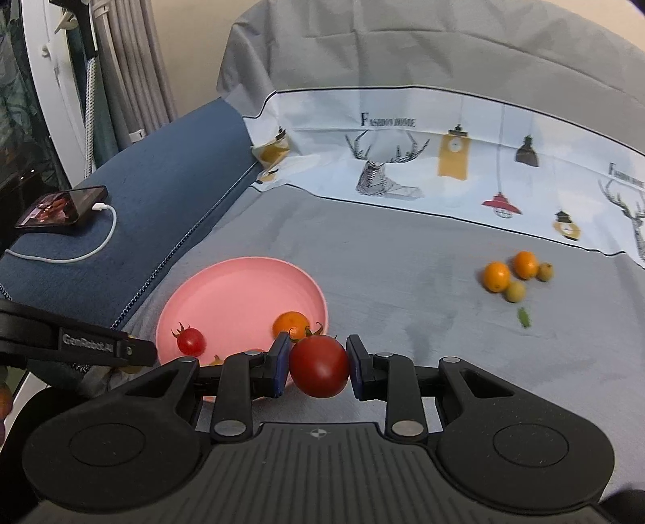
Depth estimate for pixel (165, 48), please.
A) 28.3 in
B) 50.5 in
A

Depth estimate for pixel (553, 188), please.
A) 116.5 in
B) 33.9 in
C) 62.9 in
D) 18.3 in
D

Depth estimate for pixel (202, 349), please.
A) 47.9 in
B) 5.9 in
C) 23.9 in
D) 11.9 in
D

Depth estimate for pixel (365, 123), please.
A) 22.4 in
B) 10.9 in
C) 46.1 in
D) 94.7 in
A

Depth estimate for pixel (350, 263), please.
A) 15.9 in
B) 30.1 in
A

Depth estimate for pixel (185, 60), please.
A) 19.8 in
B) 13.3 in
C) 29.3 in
C

